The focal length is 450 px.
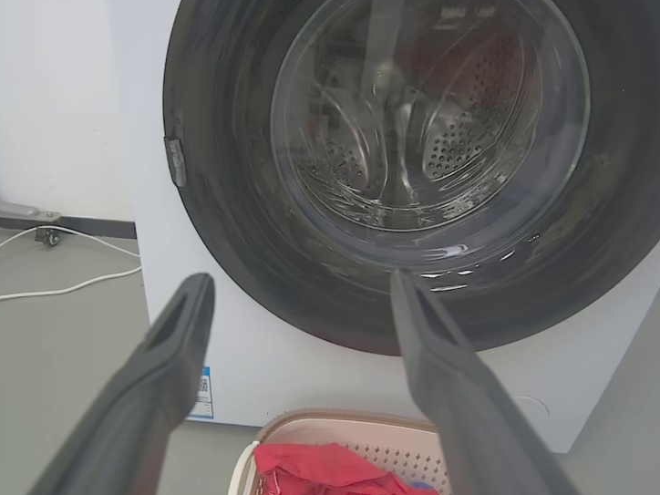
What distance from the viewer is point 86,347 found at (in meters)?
0.82

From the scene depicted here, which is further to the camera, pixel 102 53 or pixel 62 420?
pixel 102 53

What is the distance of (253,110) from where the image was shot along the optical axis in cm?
42.6

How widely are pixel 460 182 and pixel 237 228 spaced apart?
25.7 cm

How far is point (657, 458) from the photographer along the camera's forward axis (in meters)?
0.69

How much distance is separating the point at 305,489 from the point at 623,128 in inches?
18.86

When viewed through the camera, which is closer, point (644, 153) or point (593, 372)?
point (644, 153)

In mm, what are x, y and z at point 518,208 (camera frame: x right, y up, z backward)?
(206, 43, -497)

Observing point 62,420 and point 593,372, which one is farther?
point 62,420

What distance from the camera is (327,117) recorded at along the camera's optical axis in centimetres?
47.6

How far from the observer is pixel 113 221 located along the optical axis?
115.3cm

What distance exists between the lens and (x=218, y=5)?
0.37 metres

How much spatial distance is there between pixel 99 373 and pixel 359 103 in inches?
25.25

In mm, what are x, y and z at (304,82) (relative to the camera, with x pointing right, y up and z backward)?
(-26, 163, -444)

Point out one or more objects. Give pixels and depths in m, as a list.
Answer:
- door [654,120]: 0.386 m

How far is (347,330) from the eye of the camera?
51.0 cm

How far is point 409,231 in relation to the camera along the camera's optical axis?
542 millimetres

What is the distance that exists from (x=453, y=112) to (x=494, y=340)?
0.820 ft
